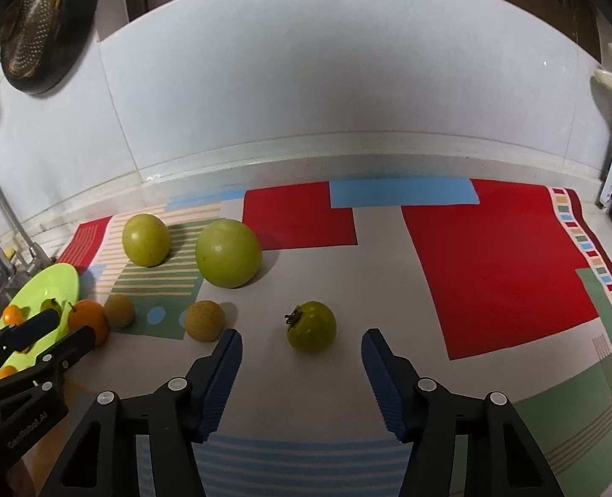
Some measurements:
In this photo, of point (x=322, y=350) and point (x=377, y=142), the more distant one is point (x=377, y=142).
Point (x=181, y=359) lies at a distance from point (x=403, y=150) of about 267 mm.
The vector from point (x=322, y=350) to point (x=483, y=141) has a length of 281 mm.
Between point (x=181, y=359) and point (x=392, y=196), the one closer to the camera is point (x=181, y=359).
